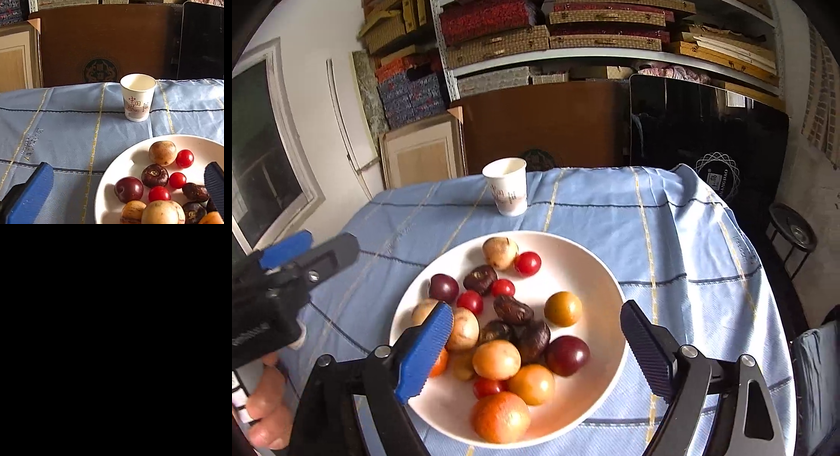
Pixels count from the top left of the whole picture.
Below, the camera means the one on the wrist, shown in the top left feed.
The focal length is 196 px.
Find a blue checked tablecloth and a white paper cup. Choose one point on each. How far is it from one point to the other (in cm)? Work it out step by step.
Blue checked tablecloth: at (20, 131), depth ~ 38.3 cm
White paper cup: at (137, 98), depth ~ 37.9 cm
Gap across the image ~ 26.7 cm
Depth gap = 38.3 - 37.9 = 0.4 cm
Total distance = sqrt(gap across the image**2 + depth gap**2) = sqrt(26.7**2 + 0.4**2) = 26.7 cm
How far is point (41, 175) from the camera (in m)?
0.10
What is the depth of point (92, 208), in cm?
26.0
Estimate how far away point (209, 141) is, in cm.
32.3
